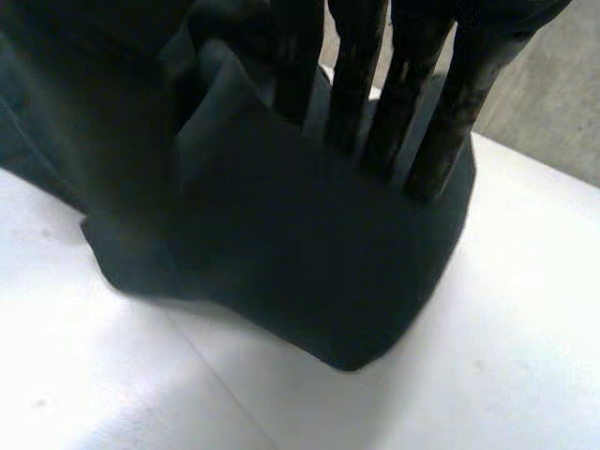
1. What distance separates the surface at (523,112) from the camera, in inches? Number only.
19.9
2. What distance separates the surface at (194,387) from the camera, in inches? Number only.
8.9
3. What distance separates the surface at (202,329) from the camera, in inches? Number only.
9.8
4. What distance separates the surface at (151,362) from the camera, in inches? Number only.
9.1
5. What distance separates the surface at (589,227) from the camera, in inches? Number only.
15.3
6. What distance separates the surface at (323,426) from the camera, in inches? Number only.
8.4
